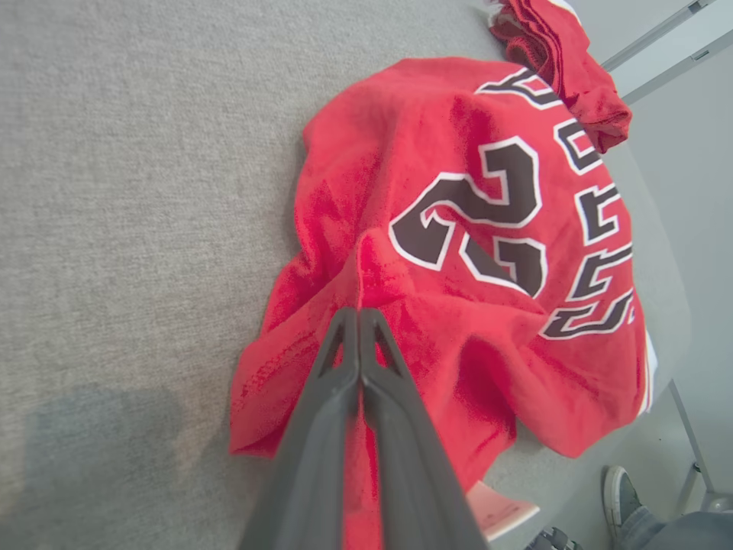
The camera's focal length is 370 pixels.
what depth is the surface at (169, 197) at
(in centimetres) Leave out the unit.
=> 14.1
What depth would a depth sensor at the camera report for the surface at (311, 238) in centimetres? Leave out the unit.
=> 15.2
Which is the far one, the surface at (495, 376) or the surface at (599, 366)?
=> surface at (599, 366)
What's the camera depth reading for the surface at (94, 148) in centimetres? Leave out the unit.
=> 13.2
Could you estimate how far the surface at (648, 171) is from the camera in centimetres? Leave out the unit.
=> 103.9
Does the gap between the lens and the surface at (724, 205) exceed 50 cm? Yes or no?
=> yes
